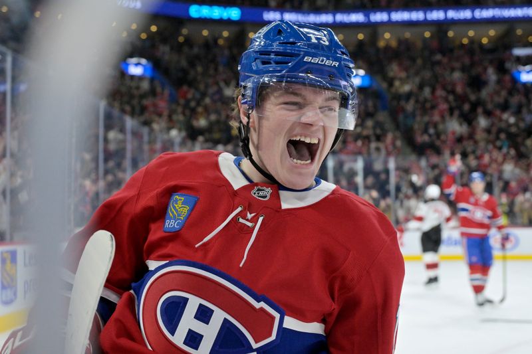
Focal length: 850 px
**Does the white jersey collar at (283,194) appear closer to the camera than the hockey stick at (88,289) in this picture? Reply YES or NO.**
NO

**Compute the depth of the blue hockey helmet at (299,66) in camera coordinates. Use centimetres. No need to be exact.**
165 centimetres

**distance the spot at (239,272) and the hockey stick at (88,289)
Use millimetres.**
295 millimetres

